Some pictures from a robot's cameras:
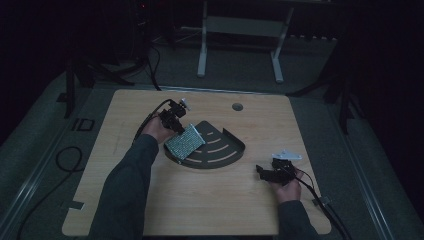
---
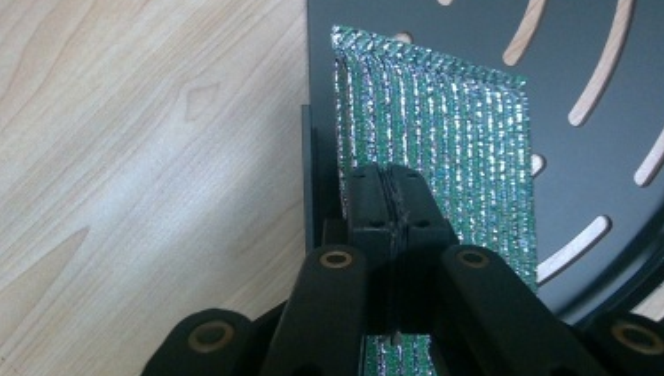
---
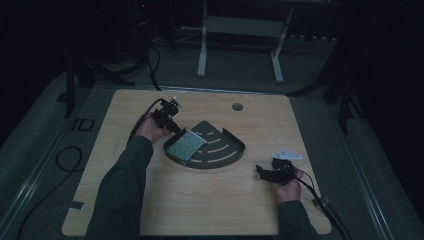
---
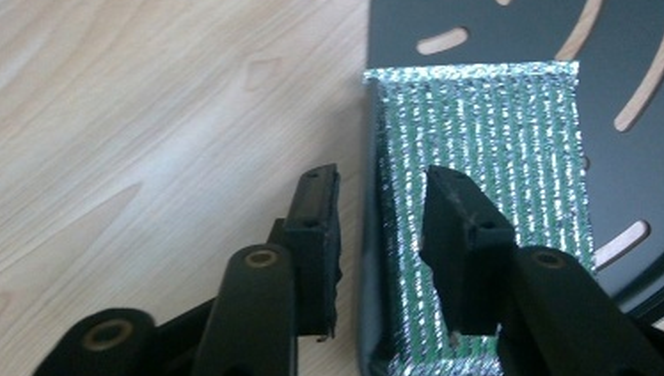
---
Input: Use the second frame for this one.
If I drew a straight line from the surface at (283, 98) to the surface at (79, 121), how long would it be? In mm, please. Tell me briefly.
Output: Roughly 89 mm.
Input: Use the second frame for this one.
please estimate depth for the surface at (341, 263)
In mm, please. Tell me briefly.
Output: Looks like 77 mm.
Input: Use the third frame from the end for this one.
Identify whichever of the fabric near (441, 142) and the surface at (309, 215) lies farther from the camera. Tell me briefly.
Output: Probably the surface at (309, 215).
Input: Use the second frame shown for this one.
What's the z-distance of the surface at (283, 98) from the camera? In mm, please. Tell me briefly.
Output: Maybe 171 mm.
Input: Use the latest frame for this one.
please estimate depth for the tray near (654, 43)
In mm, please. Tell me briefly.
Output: Estimated at 175 mm.
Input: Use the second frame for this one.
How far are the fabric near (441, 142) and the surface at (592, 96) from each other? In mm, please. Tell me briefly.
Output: Estimated: 86 mm.
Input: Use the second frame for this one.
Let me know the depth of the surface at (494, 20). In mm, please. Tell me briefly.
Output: Approximately 171 mm.
